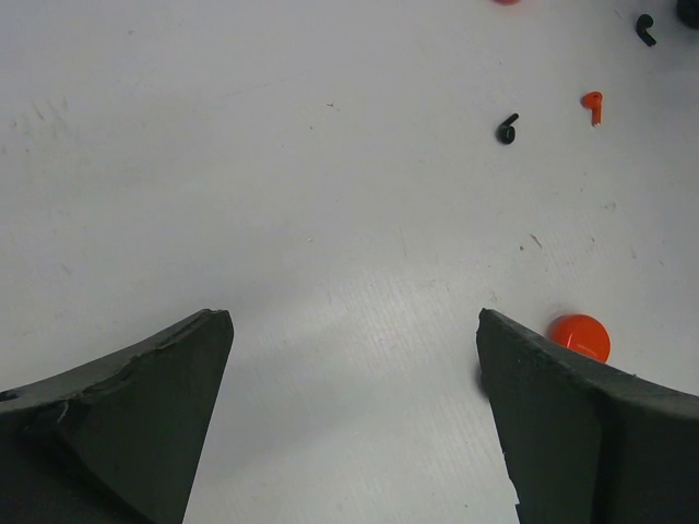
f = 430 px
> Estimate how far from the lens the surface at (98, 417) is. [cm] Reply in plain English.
Seen from the camera, the surface at (98, 417) lies at a depth of 7.6 cm.
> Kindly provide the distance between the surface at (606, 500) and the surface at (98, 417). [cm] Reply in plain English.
The distance of the surface at (606, 500) from the surface at (98, 417) is about 9.0 cm.
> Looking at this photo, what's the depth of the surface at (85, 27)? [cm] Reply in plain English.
The estimated depth of the surface at (85, 27) from the camera is 34.8 cm.
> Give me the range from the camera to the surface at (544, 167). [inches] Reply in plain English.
From where the picture was taken, the surface at (544, 167) is about 15.4 in away.
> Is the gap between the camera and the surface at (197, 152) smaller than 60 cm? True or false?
true
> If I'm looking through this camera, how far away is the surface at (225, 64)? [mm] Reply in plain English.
From the lens, the surface at (225, 64) is about 361 mm away.
